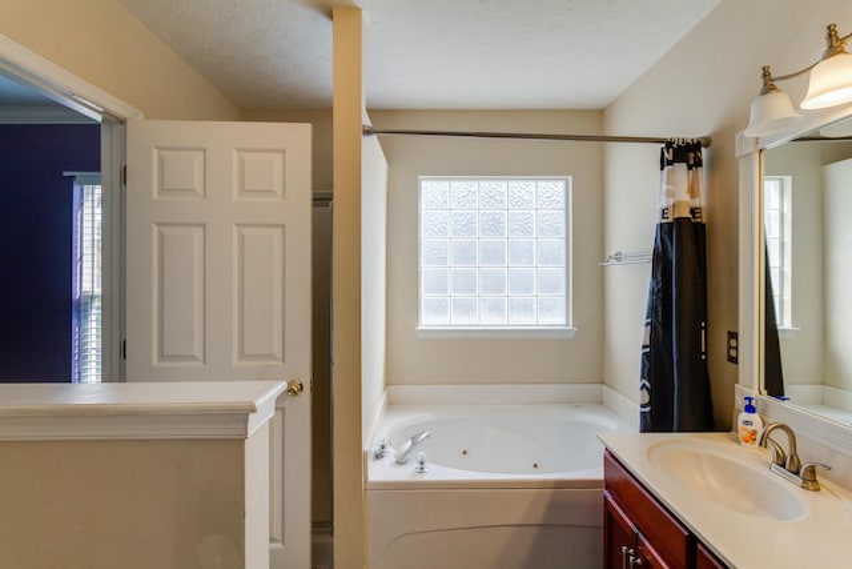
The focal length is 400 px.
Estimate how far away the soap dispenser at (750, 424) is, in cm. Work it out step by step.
Edges: (750, 395), (750, 446)
Actual size ≈ 17.0 cm
Size in the image = 446 − 395 = 51 px
Depth = focal length × actual size ÷ size in the image = 400 × 17.0 ÷ 51 = 133.3 cm
